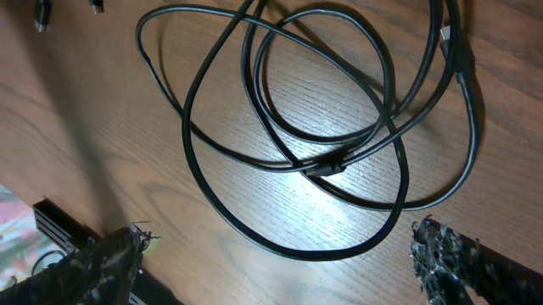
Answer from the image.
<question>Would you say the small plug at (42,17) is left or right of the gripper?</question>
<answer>left</answer>
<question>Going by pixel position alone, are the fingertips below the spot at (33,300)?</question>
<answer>no</answer>
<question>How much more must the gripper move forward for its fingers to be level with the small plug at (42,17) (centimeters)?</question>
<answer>27.2</answer>
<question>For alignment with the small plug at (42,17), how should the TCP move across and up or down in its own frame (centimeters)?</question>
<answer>left by 25.9 / up by 8.1</answer>
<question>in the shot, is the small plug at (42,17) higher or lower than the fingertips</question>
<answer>higher</answer>
